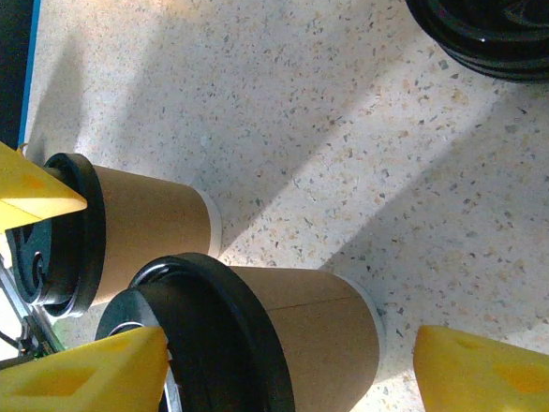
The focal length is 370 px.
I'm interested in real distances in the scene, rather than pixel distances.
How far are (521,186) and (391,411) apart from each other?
0.11 m

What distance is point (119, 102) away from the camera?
0.36 m

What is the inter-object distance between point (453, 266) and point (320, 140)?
0.09m

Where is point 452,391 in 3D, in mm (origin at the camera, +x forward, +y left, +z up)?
(72, -36, -38)

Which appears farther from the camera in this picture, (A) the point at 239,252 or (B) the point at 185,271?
(A) the point at 239,252

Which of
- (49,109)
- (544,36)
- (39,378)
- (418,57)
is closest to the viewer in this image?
(39,378)

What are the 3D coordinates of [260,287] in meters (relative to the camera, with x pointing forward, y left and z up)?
(0.121, 0.004, -0.027)

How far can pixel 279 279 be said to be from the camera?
137 mm

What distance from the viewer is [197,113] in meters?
0.27

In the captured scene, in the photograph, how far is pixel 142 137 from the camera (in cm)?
32.6

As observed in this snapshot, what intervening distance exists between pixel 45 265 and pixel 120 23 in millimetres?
286

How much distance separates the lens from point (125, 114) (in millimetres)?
351

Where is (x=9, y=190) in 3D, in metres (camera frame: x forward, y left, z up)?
(0.119, 0.085, 0.005)

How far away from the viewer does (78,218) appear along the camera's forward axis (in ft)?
0.57

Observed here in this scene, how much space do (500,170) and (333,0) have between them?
0.12 metres

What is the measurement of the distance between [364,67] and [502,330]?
0.13m

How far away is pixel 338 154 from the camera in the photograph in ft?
0.62

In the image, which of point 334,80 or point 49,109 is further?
point 49,109

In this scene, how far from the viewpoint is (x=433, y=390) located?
0.08 m

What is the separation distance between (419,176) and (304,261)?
3.01 inches

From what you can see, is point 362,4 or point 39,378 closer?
point 39,378

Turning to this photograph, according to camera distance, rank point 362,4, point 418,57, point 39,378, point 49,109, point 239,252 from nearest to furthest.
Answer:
point 39,378 < point 418,57 < point 362,4 < point 239,252 < point 49,109

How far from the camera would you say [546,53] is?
9.9 cm
